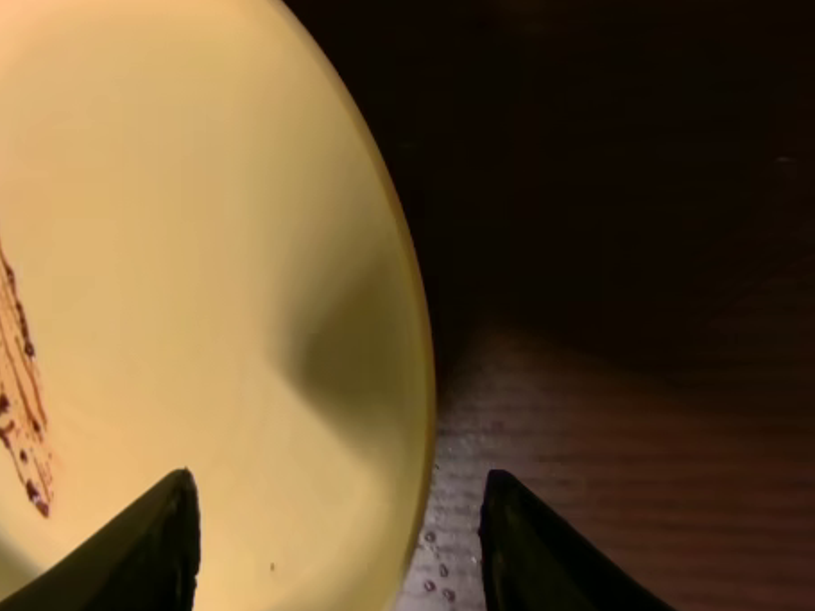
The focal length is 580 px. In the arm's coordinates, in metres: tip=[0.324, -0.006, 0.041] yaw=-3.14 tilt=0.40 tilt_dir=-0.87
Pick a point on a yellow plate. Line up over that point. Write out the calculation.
Yellow plate: at (196, 294)
Where the gripper would land: (360, 474)
Gap right in the picture ≈ -0.041 m
Gap up in the picture ≈ 0.033 m
Picture right, in the arm's axes = (cos(yaw), sin(yaw)) = (cos(-3.14), sin(-3.14)) = (-1.000, -0.002)
Picture up, in the arm's axes = (-sin(yaw), cos(yaw)) = (0.002, -1.000)
Move = gap right · picture right + gap up · picture up = -0.041 · (-1.000, -0.002) + 0.033 · (0.002, -1.000) = (0.041, -0.033) m
Target = tip + move = (0.324, -0.006) + (0.041, -0.033) = (0.365, -0.039) m
Distance to move = √(0.041² + (-0.033)²) = 0.053 m
Lined up to begin with (within 0.02 m)? 0.053 ≥ 0.02, so no
